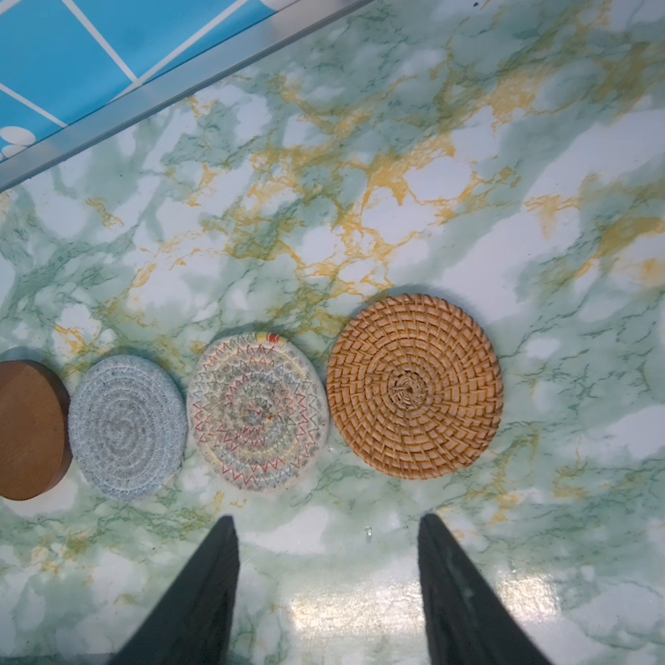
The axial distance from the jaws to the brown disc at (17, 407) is seventeen centimetres.
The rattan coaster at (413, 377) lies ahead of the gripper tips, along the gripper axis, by thirteen centimetres.
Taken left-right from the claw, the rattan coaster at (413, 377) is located six centimetres right.
